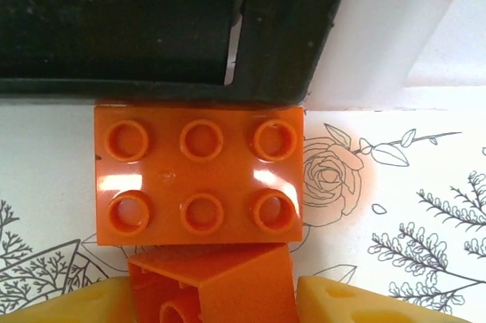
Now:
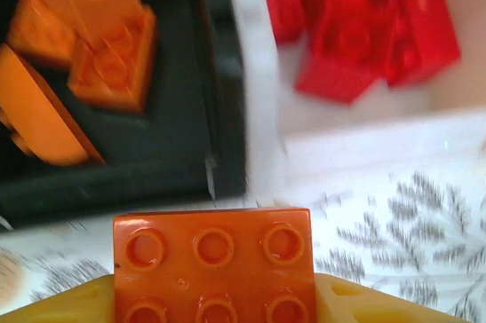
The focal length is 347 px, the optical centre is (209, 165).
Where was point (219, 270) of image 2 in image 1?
moved
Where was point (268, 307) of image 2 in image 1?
moved
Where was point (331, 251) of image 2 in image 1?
[403, 228]
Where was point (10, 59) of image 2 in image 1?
out of view
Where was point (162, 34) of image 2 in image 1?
out of view
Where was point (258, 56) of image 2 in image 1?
out of view
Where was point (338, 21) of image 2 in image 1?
out of view
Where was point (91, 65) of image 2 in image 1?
out of view
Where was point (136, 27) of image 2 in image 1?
out of view
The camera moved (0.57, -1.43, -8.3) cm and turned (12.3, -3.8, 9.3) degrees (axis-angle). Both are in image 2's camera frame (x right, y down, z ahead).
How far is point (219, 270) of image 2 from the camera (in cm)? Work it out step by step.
Same point in image 1: it moved, so can't triangulate
Depth by eye ≈ 8.0 cm
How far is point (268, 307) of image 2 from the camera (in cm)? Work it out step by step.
Same point in image 1: it moved, so can't triangulate
Depth by eye ≈ 7.8 cm
